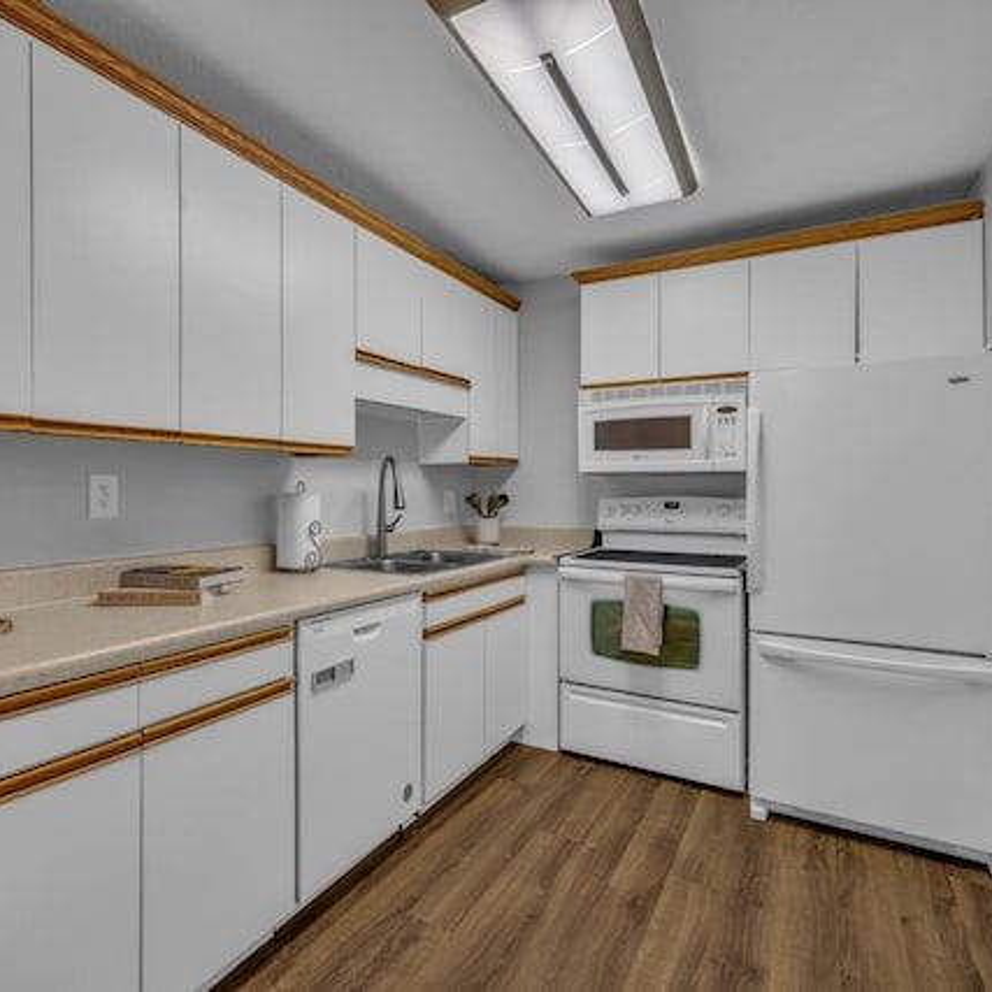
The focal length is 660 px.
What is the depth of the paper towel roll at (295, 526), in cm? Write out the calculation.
Endpoints: (300, 481), (299, 571)
Real span ≈ 32.2 cm
Span in the image = √((300 − 299)² + (571 − 481)²) = 90 px
Depth = focal length × real span ÷ span in the image = 660 × 32.2 ÷ 90 = 236.1 cm
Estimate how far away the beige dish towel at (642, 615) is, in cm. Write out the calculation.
Endpoints: (644, 574), (640, 655)
Real span ≈ 32.9 cm
Span in the image = √((644 − 640)² + (655 − 574)²) = 81 px
Depth = focal length × real span ÷ span in the image = 660 × 32.9 ÷ 81 = 268.1 cm
